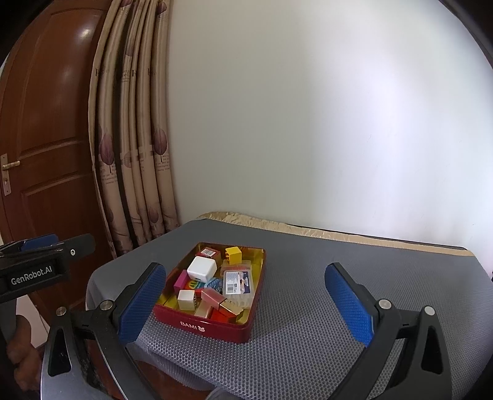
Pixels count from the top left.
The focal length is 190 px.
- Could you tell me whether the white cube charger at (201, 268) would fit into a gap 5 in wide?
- yes
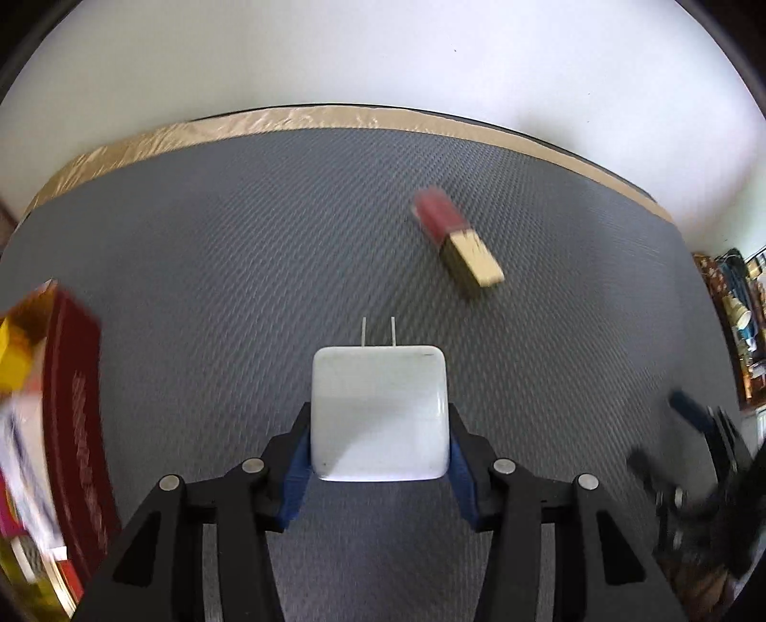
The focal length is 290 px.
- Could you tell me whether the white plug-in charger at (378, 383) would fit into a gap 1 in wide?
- no
